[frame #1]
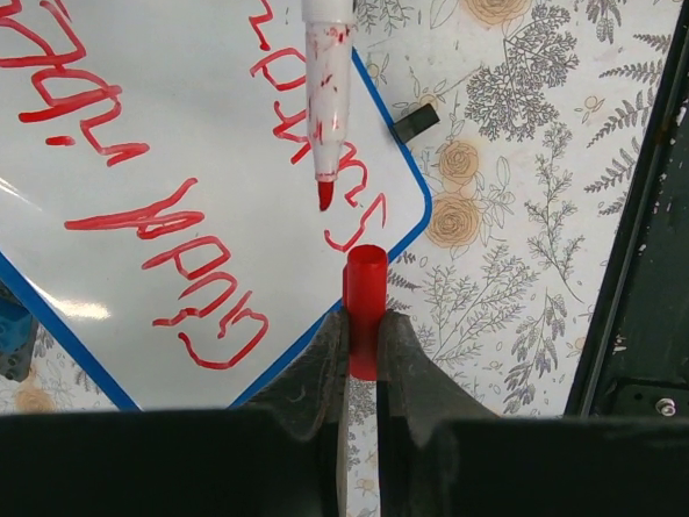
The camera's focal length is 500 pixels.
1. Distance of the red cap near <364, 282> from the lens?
13.2 cm
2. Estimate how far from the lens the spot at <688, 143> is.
30.3 cm
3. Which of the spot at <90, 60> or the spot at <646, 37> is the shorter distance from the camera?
the spot at <90, 60>
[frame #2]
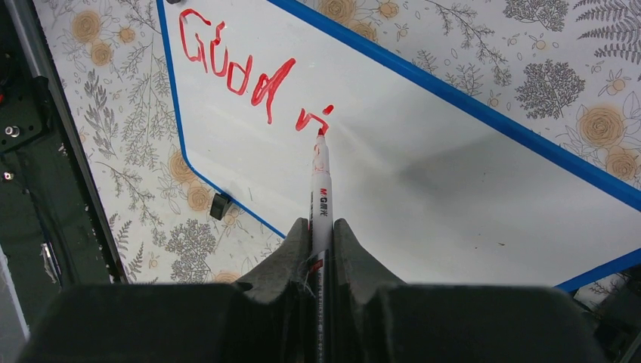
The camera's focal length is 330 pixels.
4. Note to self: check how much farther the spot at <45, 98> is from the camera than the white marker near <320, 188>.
25.4 cm
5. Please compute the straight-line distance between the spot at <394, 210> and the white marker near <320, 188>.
8.7 cm
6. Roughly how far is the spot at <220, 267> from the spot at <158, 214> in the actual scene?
9.5 cm
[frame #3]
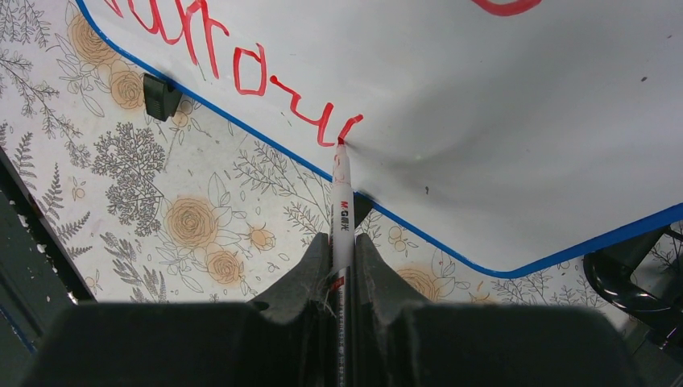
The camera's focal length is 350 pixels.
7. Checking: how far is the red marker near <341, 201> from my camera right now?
14.0 cm
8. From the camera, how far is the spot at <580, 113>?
11.1 cm
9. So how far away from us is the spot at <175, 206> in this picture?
26.3 cm
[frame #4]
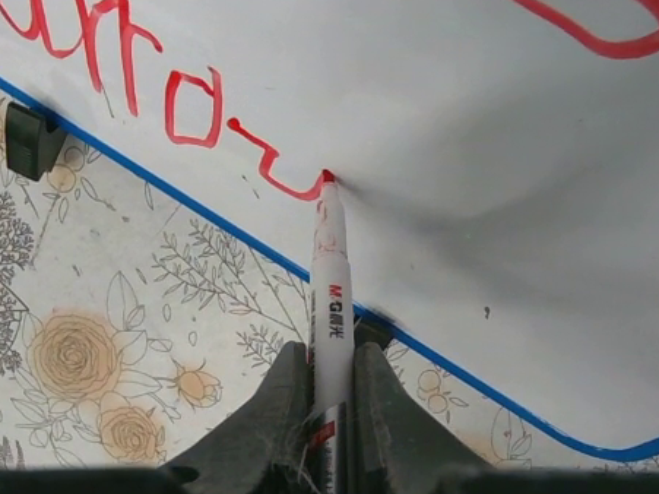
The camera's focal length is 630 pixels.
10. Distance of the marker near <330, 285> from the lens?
14.0 cm
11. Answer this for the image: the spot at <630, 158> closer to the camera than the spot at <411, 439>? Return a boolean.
false
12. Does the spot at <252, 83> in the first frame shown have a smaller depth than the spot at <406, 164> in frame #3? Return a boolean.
false
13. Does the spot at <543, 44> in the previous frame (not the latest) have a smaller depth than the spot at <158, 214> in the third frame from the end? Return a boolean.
true
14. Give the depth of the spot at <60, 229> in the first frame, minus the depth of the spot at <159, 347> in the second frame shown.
17.3 cm
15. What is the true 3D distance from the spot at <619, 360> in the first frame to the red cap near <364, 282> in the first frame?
31.6 cm
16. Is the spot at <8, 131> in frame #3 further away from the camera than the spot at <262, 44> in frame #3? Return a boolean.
true
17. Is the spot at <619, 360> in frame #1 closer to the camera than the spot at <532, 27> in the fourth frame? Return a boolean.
false
